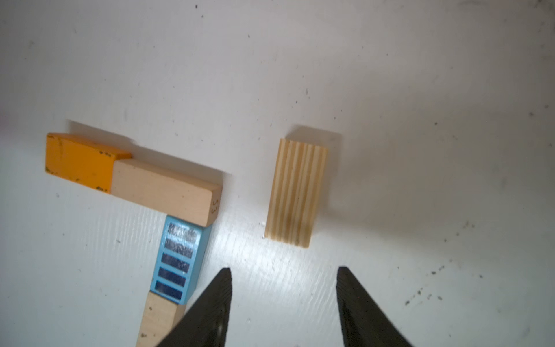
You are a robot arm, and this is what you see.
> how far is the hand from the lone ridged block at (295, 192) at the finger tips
About 5 centimetres.
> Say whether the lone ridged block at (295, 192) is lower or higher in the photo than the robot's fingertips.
Higher.
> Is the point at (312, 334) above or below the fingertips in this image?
Below.
